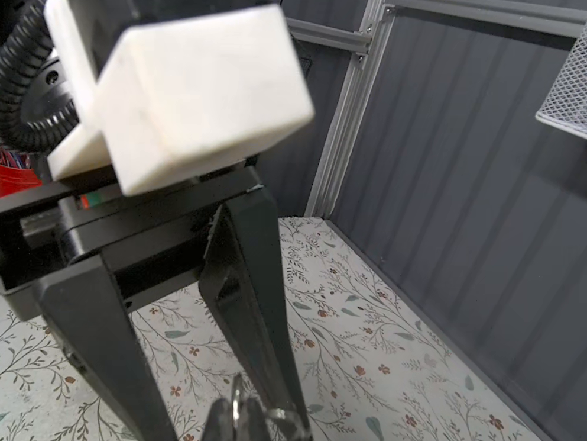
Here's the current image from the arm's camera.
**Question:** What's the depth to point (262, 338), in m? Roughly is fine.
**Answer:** Around 0.14m

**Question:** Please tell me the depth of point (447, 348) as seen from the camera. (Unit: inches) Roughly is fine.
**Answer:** Around 27in

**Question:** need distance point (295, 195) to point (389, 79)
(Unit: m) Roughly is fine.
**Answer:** Around 0.31m

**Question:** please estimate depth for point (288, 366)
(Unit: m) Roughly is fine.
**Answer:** Around 0.14m

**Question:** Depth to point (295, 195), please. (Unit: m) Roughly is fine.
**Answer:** Around 0.95m

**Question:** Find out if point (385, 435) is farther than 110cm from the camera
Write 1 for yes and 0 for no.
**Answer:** 0

